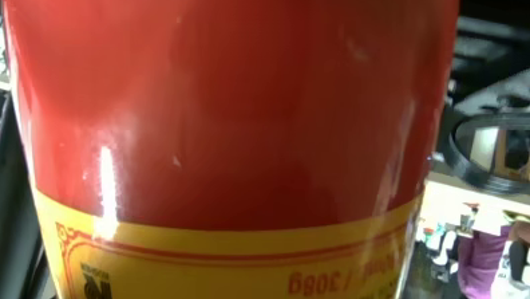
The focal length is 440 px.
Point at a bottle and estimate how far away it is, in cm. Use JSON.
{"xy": [230, 95], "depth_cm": 5.8}
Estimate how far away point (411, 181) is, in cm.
6.9
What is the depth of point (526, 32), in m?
0.109
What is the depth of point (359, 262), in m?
0.064
